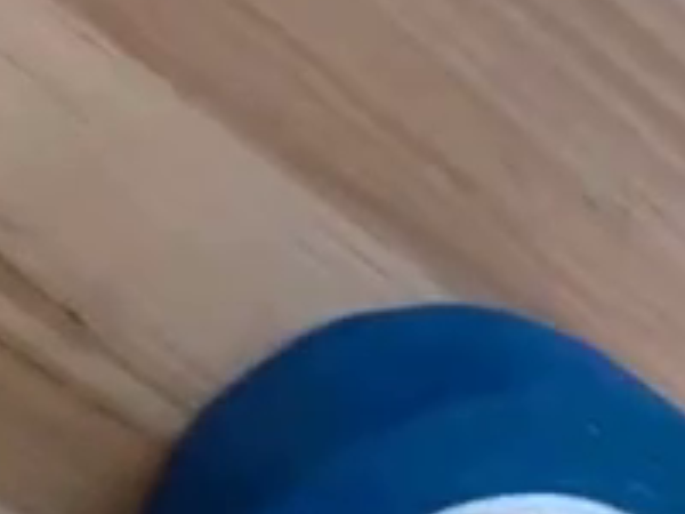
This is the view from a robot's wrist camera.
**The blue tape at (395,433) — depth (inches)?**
3.6 inches

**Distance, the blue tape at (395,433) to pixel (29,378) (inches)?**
1.5 inches

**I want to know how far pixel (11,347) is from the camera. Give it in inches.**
4.0 inches

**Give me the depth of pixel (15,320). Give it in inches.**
4.0 inches

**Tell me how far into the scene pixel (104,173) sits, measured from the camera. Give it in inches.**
4.0 inches

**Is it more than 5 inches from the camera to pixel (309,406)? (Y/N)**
N

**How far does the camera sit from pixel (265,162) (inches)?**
4.2 inches

